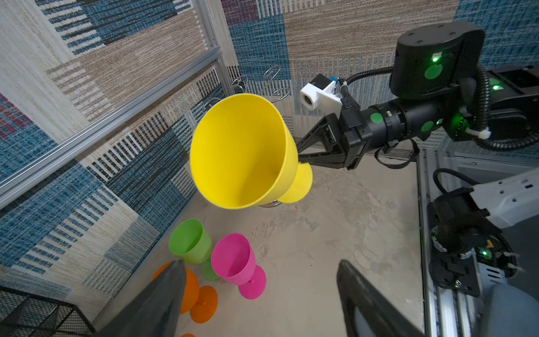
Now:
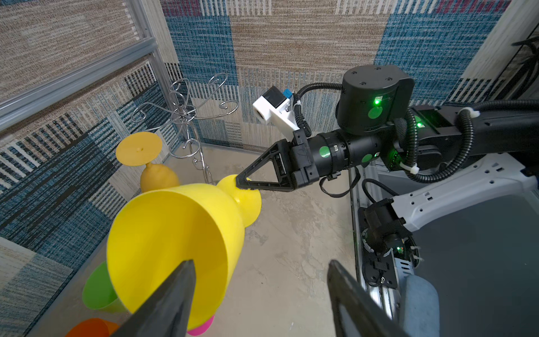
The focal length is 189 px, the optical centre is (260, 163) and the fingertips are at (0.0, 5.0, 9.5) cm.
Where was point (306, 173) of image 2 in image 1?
[358, 132]
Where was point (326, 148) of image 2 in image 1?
[379, 114]
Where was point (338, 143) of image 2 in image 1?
[393, 111]
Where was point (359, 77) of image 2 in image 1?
[416, 37]
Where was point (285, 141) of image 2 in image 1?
[333, 115]
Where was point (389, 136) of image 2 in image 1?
[453, 100]
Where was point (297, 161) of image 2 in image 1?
[347, 125]
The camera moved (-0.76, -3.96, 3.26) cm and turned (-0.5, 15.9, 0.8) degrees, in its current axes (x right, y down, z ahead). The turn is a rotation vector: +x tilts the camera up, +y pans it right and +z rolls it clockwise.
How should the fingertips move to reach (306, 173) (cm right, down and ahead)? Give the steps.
Match in image 1: (358, 132)
Lens distortion: small, but non-square pixels can throw off triangulation
Depth by eye ≈ 23.0 cm
Right of the camera = (x - centre x) × depth / focal length = (306 - 260) × 23.0 / 189 = 5.6 cm
Down from the camera = (y - centre y) × depth / focal length = (173 - 163) × 23.0 / 189 = 1.2 cm
Offset = (right, down, depth) - fingertips = (5.6, 1.2, 23.0) - (0.0, 5.0, 9.5) = (5.6, -3.8, 13.5) cm
If I closed now, would that point be between the fingertips? no
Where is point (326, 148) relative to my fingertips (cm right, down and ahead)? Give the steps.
Match in image 1: (379, 114)
Lens distortion: small, but non-square pixels can throw off triangulation
Depth by eye ≈ 25.5 cm
Right of the camera = (x - centre x) × depth / focal length = (326 - 260) × 25.5 / 189 = 8.9 cm
Down from the camera = (y - centre y) × depth / focal length = (148 - 163) × 25.5 / 189 = -2.0 cm
Offset = (right, down, depth) - fingertips = (8.9, -2.0, 25.5) - (0.0, 5.0, 9.5) = (8.9, -7.0, 16.0) cm
If I closed now, would that point be between the fingertips? no
